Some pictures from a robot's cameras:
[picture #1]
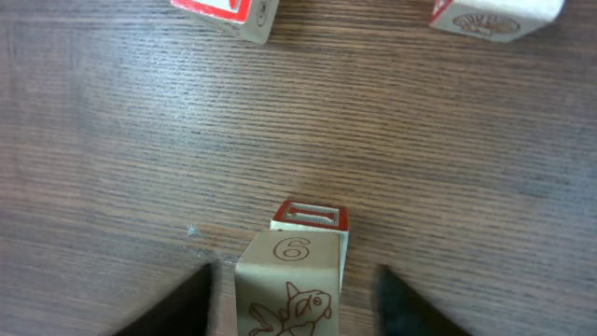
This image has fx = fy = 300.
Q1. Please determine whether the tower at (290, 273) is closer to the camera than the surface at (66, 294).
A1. Yes.

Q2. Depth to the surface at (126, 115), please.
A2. 15.1 centimetres.

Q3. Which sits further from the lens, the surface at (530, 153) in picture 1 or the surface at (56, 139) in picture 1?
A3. The surface at (56, 139) in picture 1.

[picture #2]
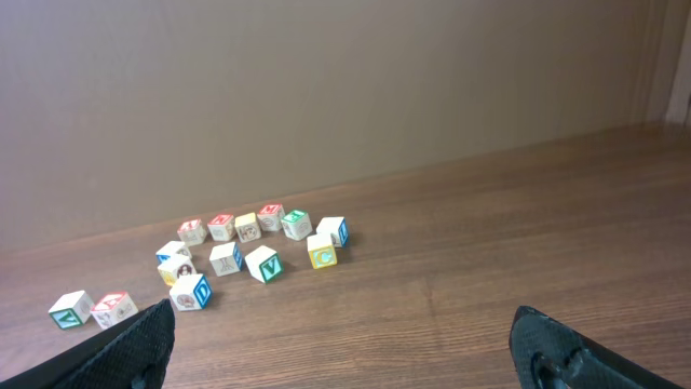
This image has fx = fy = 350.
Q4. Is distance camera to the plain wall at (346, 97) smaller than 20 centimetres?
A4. No.

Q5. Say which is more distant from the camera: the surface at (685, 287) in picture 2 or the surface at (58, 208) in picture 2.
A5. The surface at (58, 208) in picture 2.

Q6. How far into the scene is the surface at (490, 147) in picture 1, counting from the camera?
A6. 12.7 centimetres.

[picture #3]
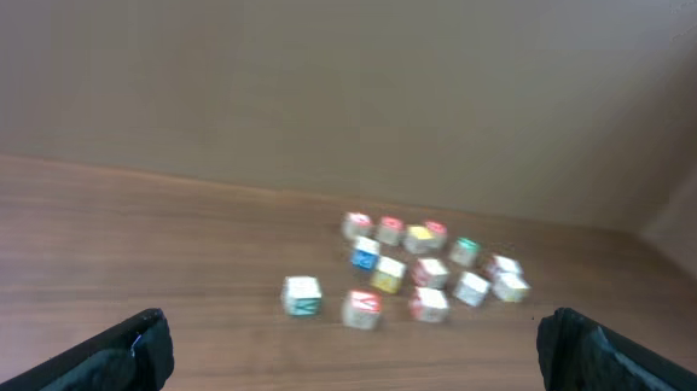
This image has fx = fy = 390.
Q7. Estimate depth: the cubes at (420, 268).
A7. 53.8 centimetres.

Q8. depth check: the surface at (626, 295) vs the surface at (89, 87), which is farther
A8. The surface at (626, 295).

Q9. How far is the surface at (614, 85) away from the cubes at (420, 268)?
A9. 49.4 centimetres.

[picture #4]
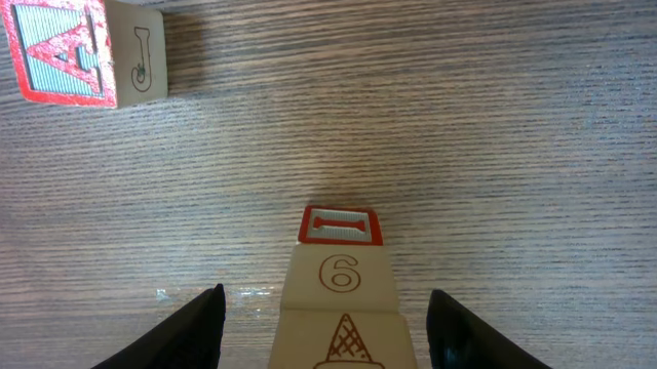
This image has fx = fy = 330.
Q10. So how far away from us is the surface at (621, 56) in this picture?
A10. 11.5 centimetres.

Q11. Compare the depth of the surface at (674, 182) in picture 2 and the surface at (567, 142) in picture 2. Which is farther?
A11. The surface at (567, 142) in picture 2.

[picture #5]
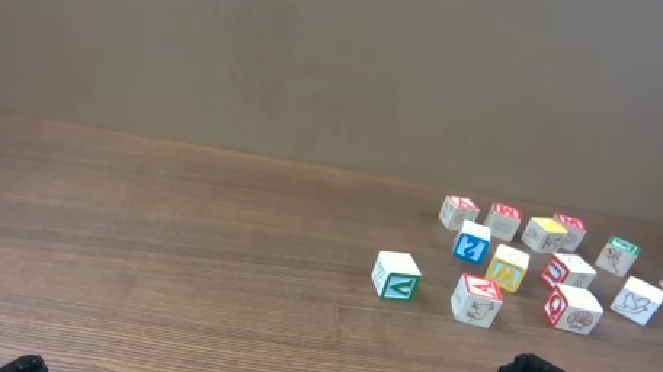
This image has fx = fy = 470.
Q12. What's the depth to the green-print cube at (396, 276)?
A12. 39.8 centimetres.

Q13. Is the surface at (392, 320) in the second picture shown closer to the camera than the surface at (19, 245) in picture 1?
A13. No.

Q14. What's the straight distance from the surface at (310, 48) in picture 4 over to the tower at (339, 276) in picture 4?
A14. 7.9 centimetres.

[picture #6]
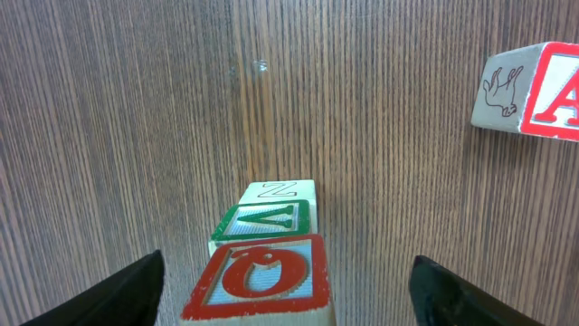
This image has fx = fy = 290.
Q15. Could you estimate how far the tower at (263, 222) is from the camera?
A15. 9.4 centimetres.

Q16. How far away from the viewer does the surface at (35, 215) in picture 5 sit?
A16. 39.1 centimetres.

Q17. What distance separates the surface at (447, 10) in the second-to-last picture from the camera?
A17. 56.0 centimetres.

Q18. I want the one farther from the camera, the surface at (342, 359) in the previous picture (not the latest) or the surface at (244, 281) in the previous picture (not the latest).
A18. The surface at (244, 281) in the previous picture (not the latest).

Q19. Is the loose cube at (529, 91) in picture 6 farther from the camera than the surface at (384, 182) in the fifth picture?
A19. No.

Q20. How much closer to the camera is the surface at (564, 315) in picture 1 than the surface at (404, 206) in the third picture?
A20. 58.2 centimetres.

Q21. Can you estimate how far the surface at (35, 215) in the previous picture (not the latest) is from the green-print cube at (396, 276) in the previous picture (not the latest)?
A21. 31.9 centimetres.

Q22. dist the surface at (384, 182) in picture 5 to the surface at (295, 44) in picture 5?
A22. 20.8 centimetres.

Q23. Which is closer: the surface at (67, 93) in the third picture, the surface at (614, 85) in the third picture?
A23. The surface at (67, 93) in the third picture.

